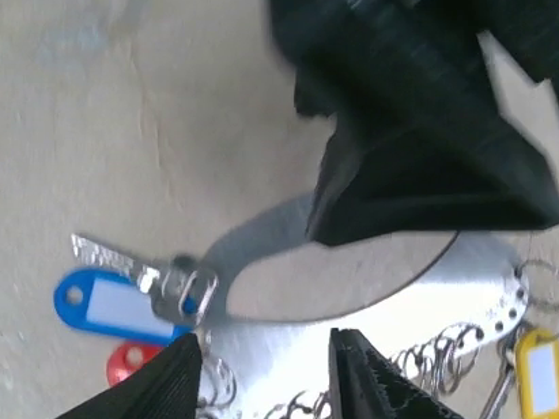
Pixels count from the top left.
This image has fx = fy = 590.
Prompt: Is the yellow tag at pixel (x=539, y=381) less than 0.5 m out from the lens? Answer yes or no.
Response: yes

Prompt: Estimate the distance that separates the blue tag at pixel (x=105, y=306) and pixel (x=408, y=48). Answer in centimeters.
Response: 15.2

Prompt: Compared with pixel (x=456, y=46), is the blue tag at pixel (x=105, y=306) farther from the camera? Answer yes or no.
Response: yes

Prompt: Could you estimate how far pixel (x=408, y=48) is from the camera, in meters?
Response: 0.090

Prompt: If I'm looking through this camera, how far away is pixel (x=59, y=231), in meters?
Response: 0.204

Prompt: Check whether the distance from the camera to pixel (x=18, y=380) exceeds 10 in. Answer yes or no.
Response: no

